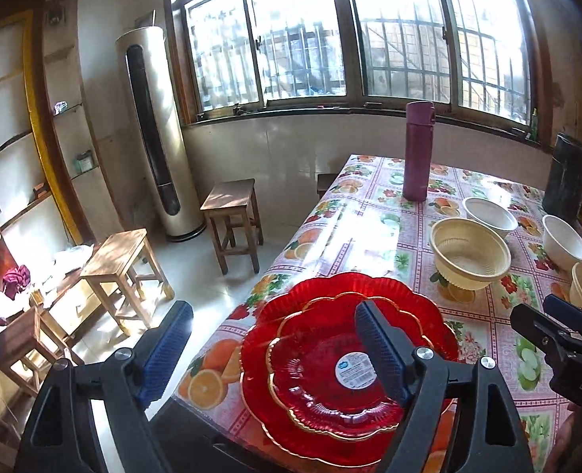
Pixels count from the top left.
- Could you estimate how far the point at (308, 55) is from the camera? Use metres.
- I'd say 1.269 metres.
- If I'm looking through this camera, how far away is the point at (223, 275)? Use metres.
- 1.489 metres or so.
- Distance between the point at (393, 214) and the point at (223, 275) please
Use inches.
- ~48.8 inches
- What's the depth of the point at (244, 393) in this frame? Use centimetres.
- Somewhere near 16.1 centimetres.
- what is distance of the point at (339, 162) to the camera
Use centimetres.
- 145.5 centimetres or so.
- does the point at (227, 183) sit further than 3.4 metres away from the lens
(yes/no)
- no
